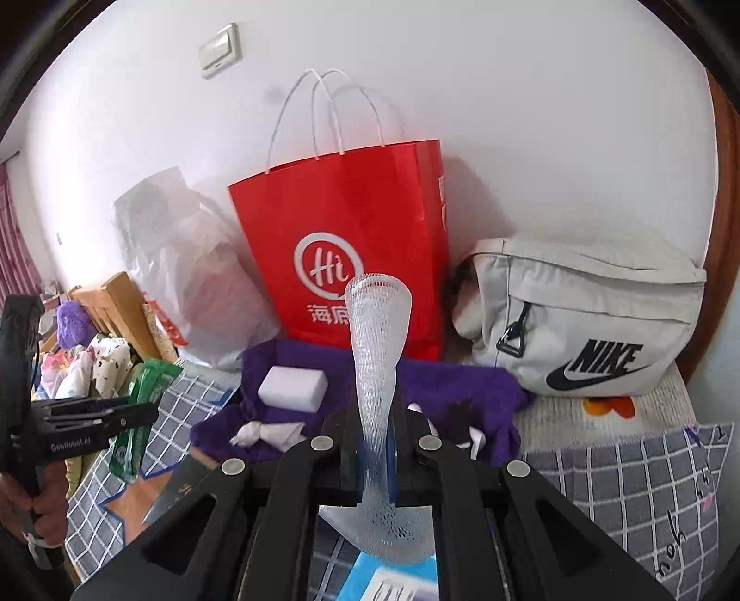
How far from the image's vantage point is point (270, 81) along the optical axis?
29.1 cm

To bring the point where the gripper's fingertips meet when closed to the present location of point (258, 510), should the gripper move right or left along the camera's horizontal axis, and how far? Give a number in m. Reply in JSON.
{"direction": "left", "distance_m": 0.033}

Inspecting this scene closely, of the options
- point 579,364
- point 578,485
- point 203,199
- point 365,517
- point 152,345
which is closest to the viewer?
point 365,517

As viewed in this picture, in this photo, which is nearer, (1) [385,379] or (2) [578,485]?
(1) [385,379]

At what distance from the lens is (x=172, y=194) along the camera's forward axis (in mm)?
272

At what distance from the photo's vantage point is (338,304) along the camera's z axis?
340 millimetres

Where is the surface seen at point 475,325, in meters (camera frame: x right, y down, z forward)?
(0.117, 0.012, 0.321)

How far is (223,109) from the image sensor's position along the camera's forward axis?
1.082 ft

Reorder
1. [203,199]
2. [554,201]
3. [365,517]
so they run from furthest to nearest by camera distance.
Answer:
[203,199] > [554,201] > [365,517]

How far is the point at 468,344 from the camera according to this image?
0.40 m

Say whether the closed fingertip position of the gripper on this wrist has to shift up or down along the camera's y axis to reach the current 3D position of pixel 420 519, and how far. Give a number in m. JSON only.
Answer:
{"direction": "down", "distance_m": 0.043}

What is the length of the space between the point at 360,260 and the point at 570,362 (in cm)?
25.3

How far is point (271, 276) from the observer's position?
35.3 centimetres

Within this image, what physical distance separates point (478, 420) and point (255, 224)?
13.15 inches

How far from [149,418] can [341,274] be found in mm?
243

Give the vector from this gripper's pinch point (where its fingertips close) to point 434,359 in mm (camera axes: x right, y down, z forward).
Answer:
(71, 19, 218)

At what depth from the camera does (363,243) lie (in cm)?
28.0

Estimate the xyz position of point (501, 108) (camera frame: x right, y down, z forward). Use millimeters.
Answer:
(151, -249, 253)

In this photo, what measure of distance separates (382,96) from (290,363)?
387mm

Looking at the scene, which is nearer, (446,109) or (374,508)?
(374,508)

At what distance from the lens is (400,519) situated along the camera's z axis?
3.40 inches

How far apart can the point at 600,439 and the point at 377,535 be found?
11.78 inches

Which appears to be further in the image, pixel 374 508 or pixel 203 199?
pixel 203 199

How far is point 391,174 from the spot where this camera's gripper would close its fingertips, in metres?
0.19

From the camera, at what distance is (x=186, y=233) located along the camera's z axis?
299 millimetres

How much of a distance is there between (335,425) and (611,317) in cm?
29.5

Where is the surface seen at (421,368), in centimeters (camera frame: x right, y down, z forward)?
(5.4, 6.4, 33.6)
